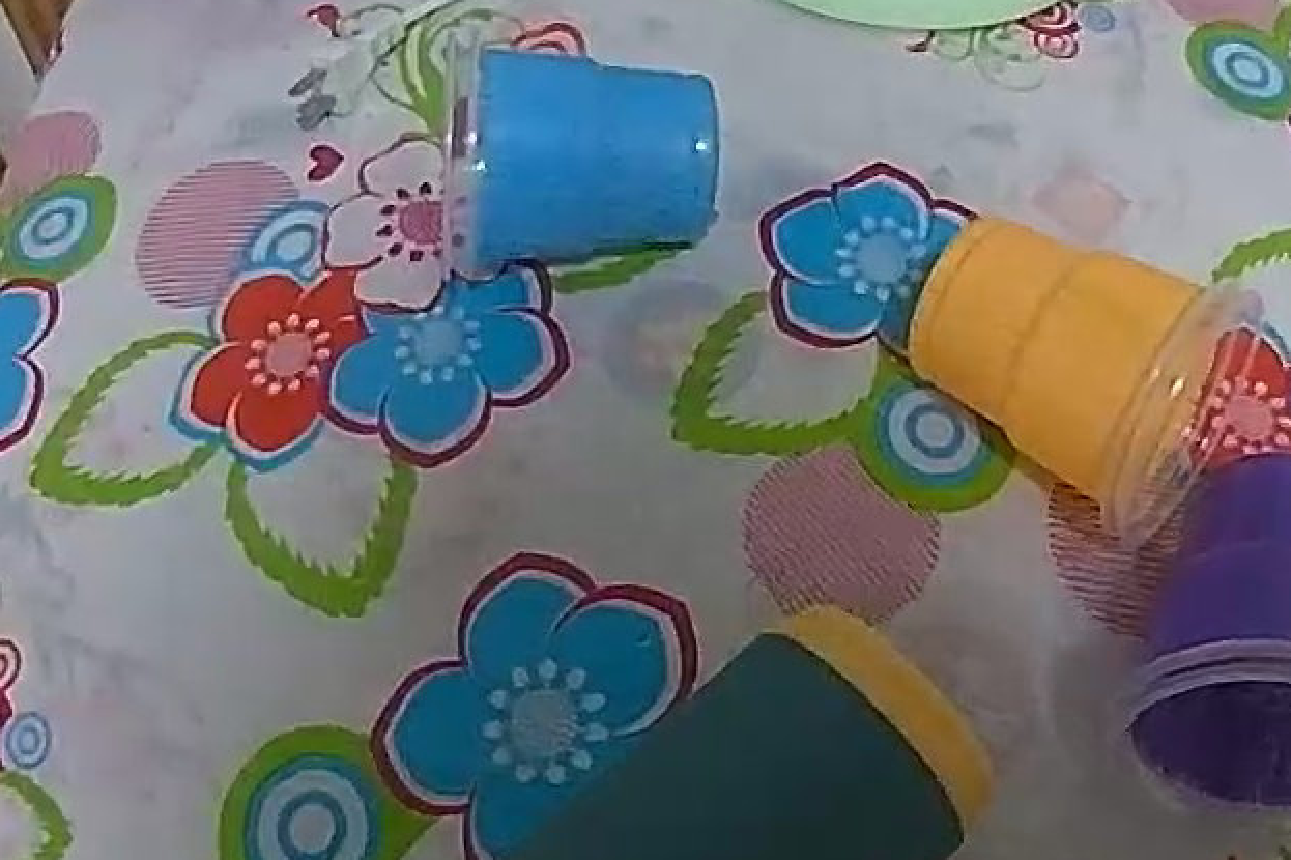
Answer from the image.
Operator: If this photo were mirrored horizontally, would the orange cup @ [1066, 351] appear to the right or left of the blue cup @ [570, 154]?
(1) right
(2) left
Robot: 2
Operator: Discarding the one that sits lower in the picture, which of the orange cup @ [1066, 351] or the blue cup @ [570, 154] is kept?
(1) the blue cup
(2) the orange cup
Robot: 1
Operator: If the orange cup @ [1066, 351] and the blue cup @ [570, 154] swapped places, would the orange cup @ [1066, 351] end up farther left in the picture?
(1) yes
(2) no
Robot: 1
